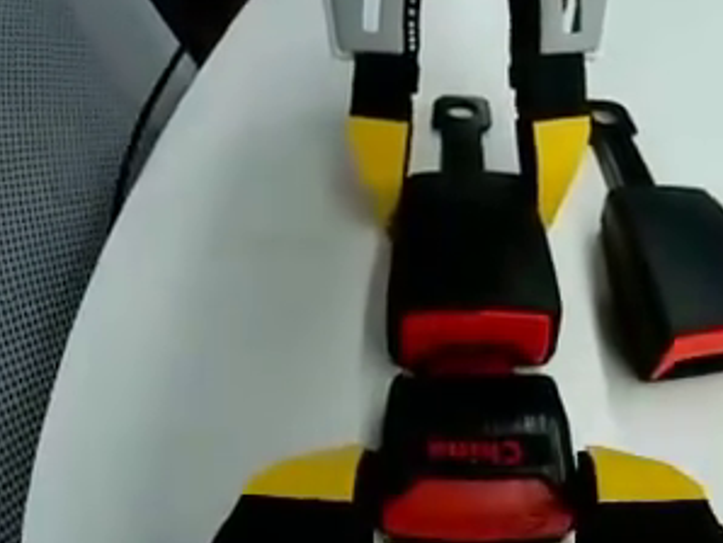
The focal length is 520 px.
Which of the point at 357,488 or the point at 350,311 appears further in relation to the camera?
the point at 350,311

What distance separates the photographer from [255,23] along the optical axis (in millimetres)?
347

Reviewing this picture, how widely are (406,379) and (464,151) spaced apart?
0.409ft

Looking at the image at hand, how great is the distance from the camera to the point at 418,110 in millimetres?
254

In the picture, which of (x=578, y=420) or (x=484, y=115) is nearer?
(x=578, y=420)

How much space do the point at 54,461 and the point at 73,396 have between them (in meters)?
0.027

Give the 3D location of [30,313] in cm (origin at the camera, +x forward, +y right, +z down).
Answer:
(19.6, -15.0, 2.4)

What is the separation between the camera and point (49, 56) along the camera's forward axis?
0.707 ft

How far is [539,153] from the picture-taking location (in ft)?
0.573

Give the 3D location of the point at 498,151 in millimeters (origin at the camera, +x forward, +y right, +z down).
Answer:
(228, 63, -55)

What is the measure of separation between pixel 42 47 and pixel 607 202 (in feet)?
0.905

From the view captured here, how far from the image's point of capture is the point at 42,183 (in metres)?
0.212

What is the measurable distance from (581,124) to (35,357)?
0.245 meters

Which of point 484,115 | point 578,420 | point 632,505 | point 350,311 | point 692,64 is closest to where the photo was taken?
point 632,505

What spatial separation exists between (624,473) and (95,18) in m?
0.317

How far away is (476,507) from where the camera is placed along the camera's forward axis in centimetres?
11.2

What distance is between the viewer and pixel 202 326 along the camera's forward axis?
18.5cm

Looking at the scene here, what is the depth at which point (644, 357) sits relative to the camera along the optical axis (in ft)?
0.468

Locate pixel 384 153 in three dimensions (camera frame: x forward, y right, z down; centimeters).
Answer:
(17.8, 0.8, -4.1)

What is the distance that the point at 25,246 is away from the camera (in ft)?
0.652

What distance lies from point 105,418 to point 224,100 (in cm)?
18.9

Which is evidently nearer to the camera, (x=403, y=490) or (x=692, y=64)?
(x=403, y=490)

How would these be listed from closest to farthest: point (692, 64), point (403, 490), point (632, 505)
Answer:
point (632, 505) → point (403, 490) → point (692, 64)
